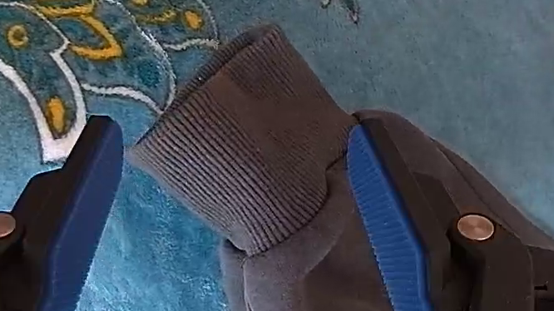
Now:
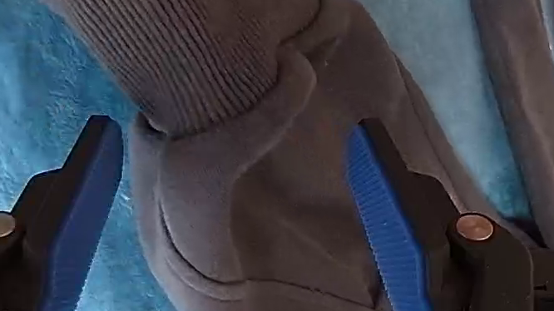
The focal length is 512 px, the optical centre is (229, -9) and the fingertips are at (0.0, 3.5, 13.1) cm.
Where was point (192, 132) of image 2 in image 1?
[263, 250]
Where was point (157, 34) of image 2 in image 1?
[227, 177]
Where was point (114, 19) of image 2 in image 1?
[192, 168]
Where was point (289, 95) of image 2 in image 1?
[337, 208]
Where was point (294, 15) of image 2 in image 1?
[336, 141]
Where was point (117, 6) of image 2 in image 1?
[192, 158]
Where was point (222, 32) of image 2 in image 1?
[276, 169]
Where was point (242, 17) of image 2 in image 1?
[291, 154]
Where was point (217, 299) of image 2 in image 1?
out of view
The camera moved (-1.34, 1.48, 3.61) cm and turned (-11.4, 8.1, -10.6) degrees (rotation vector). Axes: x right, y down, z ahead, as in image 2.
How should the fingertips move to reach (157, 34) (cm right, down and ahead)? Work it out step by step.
Same point in image 1: (227, 177)
Lens distortion: too large to triangulate
Depth by eye: about 11.8 cm
Right of the camera = (x - centre x) * depth / focal length = (157 - 229) * 11.8 / 512 = -1.7 cm
Down from the camera = (y - centre y) * depth / focal length = (34 - (-9)) * 11.8 / 512 = 1.0 cm
Offset = (right, down, depth) - fingertips = (-1.7, 1.0, 11.8) - (0.0, 3.5, 13.1) = (-1.7, -2.5, -1.3) cm
Would the fingertips close on that exact spot? no
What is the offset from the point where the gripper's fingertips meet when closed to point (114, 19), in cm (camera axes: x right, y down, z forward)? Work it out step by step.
Same point in image 1: (192, 168)
Lens distortion: too large to triangulate
Depth by eye: about 11.6 cm
Right of the camera = (x - centre x) * depth / focal length = (114 - 229) * 11.6 / 512 = -2.6 cm
Down from the camera = (y - centre y) * depth / focal length = (19 - (-9)) * 11.6 / 512 = 0.6 cm
Offset = (right, down, depth) - fingertips = (-2.6, 0.6, 11.6) - (0.0, 3.5, 13.1) = (-2.6, -2.9, -1.5) cm
Would the fingertips close on that exact spot? no
